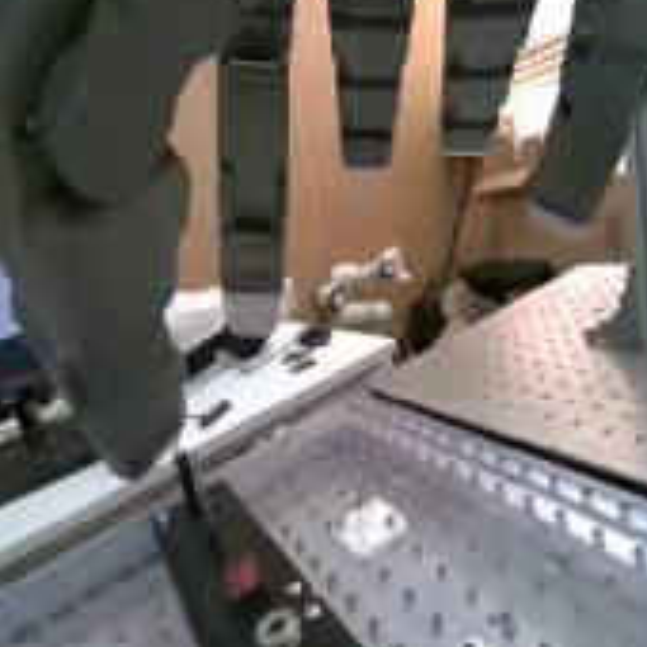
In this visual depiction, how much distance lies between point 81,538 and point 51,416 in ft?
1.59

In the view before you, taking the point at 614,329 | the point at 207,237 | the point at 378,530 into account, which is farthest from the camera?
the point at 207,237

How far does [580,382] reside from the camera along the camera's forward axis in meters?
0.45

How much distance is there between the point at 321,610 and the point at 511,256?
10.048 feet

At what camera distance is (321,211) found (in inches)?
118.34

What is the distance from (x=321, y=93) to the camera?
9.845ft

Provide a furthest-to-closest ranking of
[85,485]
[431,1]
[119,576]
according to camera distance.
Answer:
[431,1] → [85,485] → [119,576]

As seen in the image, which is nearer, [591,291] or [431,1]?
[591,291]

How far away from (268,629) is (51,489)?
0.68m

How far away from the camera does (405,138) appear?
10.815 ft

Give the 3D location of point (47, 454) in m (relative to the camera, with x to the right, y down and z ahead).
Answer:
(-0.485, 0.174, 0.922)

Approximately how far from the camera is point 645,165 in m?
0.45

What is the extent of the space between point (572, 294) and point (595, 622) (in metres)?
0.49

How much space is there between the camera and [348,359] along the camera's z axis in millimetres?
947

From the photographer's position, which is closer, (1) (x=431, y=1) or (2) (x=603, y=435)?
(2) (x=603, y=435)

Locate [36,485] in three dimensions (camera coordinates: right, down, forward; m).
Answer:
(-0.460, 0.196, 0.839)

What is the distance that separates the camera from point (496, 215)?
3149 mm

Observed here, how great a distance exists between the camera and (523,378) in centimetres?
49.5

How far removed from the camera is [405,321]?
3365 millimetres

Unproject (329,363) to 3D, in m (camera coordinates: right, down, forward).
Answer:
(0.011, 0.055, 0.960)

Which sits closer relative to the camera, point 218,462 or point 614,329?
point 614,329

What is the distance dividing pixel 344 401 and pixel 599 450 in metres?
0.28

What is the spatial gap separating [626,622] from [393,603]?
116 mm
